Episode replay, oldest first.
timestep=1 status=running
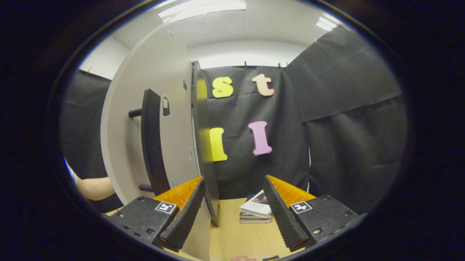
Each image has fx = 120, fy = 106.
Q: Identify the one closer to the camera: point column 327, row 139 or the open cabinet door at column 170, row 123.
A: The open cabinet door at column 170, row 123.
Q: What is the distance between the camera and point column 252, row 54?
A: 0.944 m.
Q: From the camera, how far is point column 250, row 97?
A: 0.910 m.
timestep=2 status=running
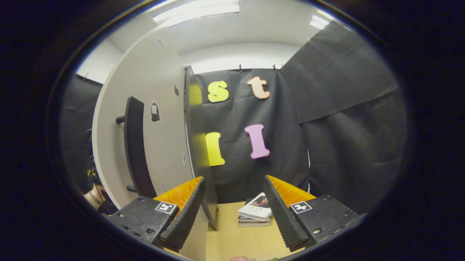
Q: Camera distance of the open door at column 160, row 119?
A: 0.219 m.
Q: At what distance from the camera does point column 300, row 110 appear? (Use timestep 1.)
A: 0.810 m.
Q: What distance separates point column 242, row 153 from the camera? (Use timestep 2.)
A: 0.875 m.
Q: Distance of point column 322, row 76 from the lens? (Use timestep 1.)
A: 0.517 m.
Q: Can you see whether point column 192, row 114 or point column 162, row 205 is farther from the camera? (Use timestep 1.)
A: Point column 192, row 114.
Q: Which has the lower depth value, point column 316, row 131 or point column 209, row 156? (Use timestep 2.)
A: Point column 316, row 131.
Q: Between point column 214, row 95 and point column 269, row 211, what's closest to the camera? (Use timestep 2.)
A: Point column 269, row 211.
